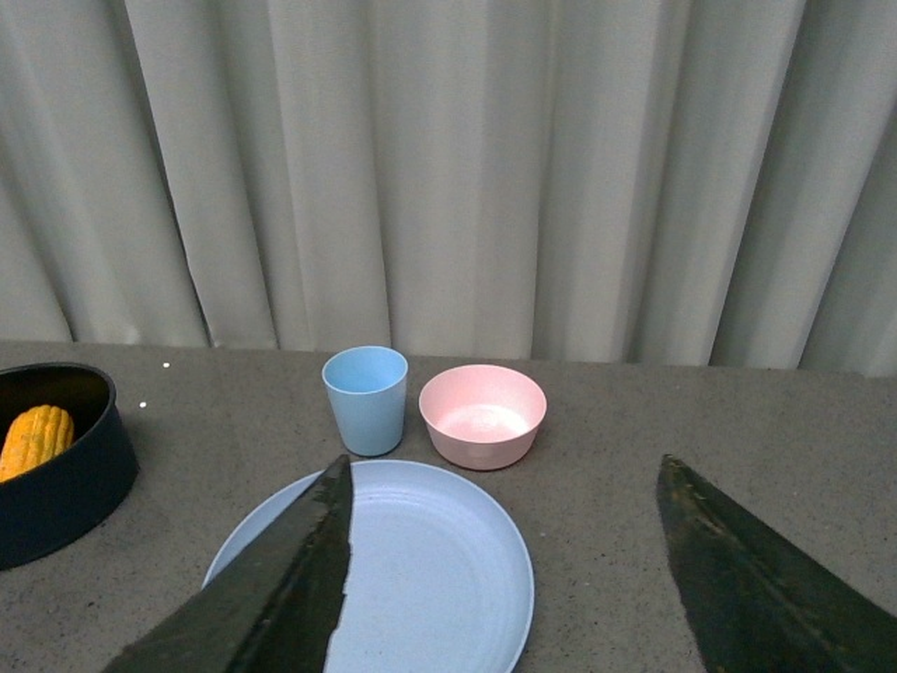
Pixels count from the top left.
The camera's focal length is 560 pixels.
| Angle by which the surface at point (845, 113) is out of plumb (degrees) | 4 deg |
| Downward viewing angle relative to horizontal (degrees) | 30 deg |
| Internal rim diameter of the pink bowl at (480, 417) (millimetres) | 115 mm |
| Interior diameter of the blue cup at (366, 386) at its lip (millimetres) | 74 mm |
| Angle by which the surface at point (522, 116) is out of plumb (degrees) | 1 deg |
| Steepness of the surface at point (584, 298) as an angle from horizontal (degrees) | 88 deg |
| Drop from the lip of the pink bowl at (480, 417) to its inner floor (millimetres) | 42 mm |
